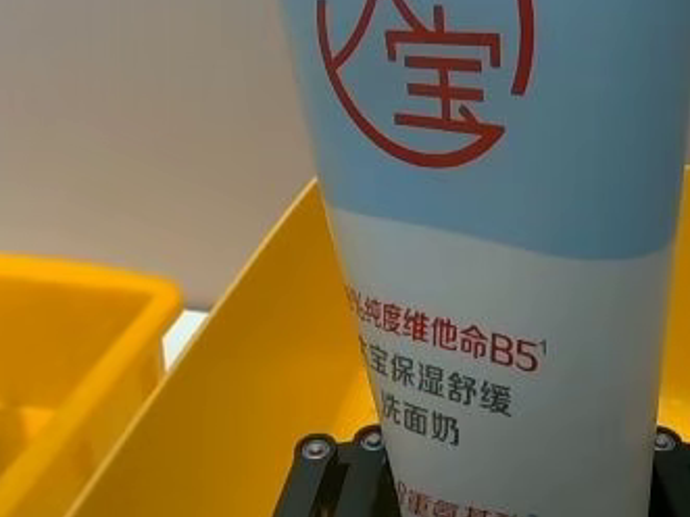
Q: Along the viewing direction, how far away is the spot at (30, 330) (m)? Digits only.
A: 0.355
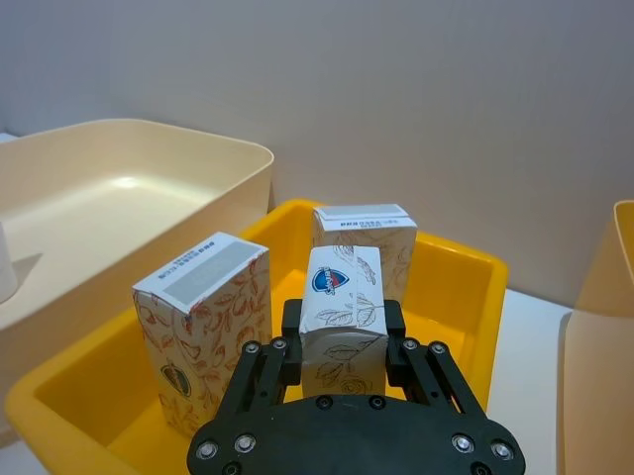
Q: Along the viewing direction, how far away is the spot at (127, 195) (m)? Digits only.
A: 0.470
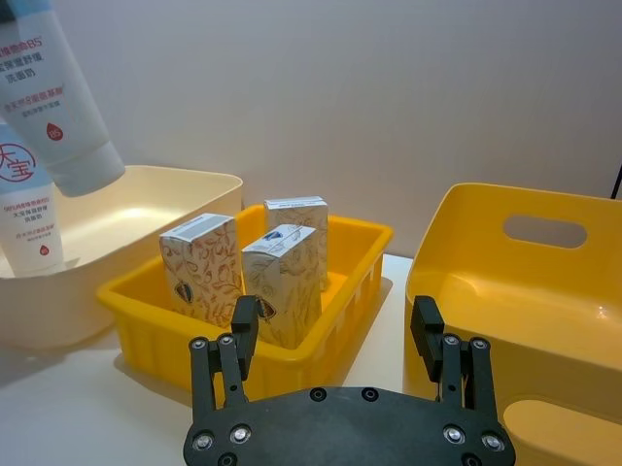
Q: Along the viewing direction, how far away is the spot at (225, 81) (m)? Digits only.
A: 0.530
